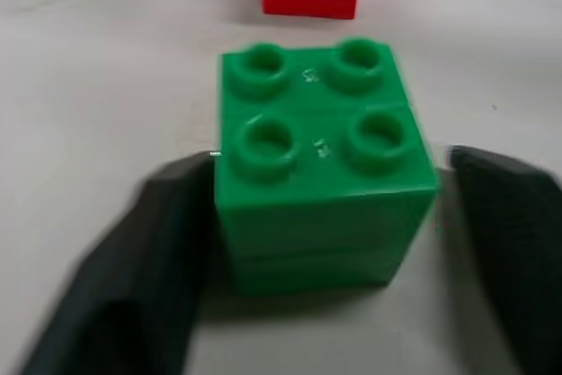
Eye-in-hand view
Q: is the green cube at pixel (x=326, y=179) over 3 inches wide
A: No
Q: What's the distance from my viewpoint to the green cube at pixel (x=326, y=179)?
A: 2.6 inches
